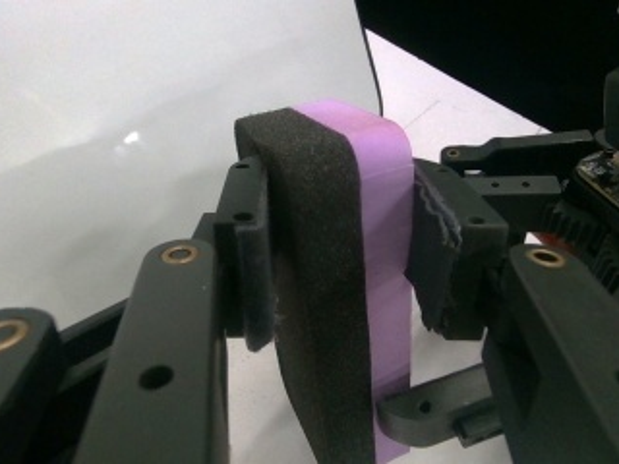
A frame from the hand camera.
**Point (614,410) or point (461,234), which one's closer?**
point (614,410)

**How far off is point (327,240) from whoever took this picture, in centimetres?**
10 cm

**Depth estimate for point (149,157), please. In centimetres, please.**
17 cm

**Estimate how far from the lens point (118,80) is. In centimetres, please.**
15 cm

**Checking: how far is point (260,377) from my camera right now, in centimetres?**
19 cm

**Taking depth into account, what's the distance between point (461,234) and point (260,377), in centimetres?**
14 cm

